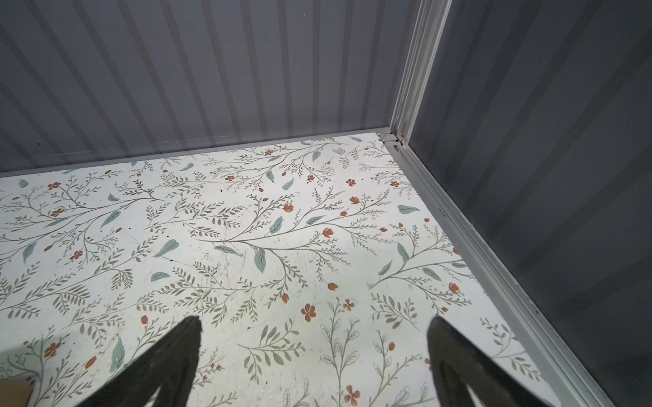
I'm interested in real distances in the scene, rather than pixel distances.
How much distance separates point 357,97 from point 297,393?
0.475 metres

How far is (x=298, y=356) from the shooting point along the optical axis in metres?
0.229

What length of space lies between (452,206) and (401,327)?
237 mm

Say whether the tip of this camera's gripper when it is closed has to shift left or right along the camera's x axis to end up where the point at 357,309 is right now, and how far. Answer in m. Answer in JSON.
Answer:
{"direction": "right", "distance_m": 0.050}

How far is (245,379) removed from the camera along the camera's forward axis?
0.711 feet

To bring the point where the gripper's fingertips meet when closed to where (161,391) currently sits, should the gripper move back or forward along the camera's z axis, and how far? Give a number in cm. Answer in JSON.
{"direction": "back", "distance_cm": 2.0}

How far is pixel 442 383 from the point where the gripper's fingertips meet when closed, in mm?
51

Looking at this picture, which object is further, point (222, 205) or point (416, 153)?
point (416, 153)

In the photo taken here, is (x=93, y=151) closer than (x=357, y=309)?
No

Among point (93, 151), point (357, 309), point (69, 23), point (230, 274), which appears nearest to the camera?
point (357, 309)

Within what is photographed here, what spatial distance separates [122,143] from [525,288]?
711 mm

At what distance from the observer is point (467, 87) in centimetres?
35.6

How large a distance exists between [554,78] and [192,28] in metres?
0.481

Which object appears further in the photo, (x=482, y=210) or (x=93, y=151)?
(x=93, y=151)

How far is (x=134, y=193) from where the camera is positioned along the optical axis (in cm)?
38.2

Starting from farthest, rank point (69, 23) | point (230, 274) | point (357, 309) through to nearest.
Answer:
1. point (69, 23)
2. point (230, 274)
3. point (357, 309)

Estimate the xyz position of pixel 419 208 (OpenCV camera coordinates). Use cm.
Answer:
(16.3, 1.6, 35.4)

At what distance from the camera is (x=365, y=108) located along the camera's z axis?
51.0 centimetres

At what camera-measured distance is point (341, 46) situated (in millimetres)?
417

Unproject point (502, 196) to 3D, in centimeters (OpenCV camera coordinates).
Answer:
(26.4, -0.2, 32.0)

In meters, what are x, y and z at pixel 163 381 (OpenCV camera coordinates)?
(-0.047, 0.053, 0.071)

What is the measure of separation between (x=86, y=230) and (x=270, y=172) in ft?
0.913

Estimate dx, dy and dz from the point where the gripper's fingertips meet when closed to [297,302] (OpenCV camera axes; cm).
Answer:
(-1.7, 6.2, 16.9)

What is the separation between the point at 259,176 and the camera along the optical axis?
0.408m

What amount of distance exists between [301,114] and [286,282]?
33.9 cm

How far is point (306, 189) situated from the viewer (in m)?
0.386

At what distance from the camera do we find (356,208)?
35.6 cm
